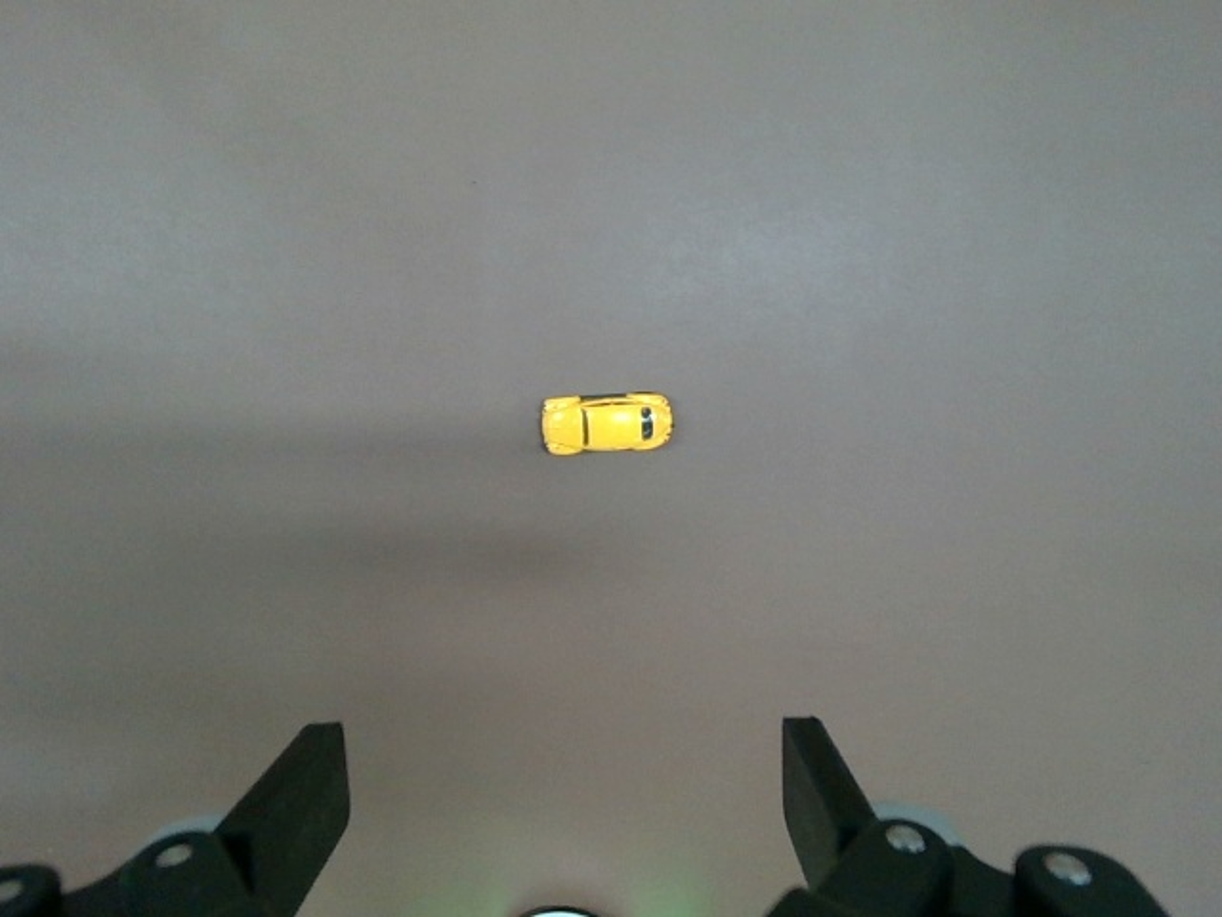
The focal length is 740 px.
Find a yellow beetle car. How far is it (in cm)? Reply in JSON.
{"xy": [634, 421], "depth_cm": 58.5}
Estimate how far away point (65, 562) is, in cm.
65.7
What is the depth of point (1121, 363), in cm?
60.0
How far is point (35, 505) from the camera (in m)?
0.65
